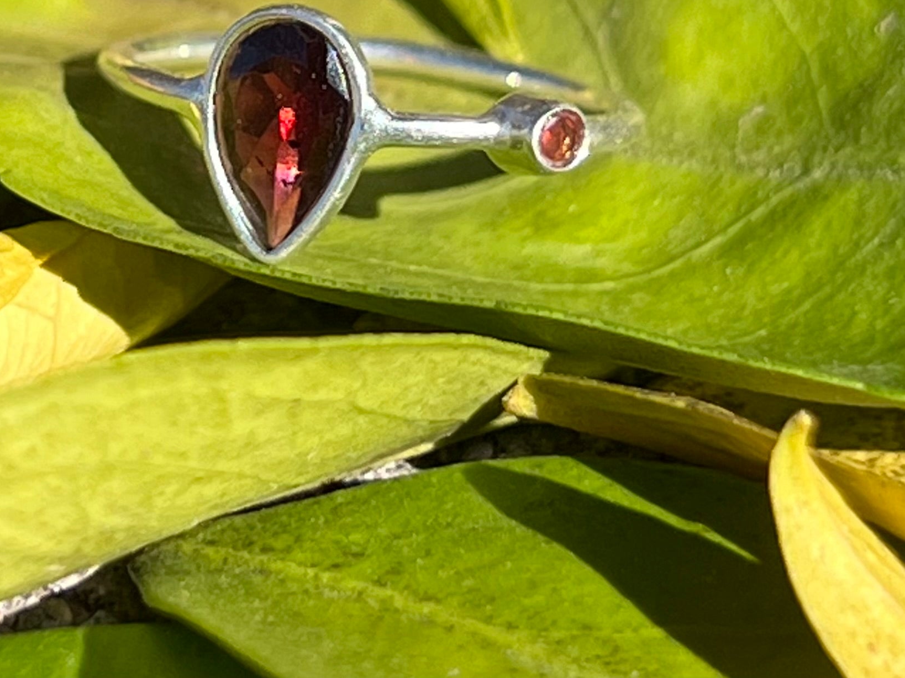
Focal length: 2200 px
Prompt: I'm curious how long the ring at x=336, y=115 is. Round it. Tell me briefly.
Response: Estimated 2 cm.

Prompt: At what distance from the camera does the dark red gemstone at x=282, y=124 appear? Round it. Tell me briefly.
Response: 9 cm.

